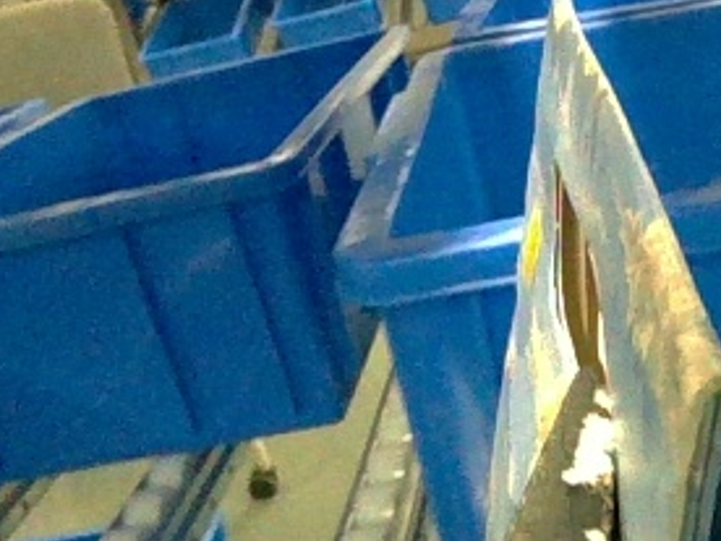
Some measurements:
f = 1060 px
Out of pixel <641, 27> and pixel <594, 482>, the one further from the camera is pixel <641, 27>.
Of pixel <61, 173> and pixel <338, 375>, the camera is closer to pixel <338, 375>.
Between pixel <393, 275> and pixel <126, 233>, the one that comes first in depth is pixel <393, 275>.
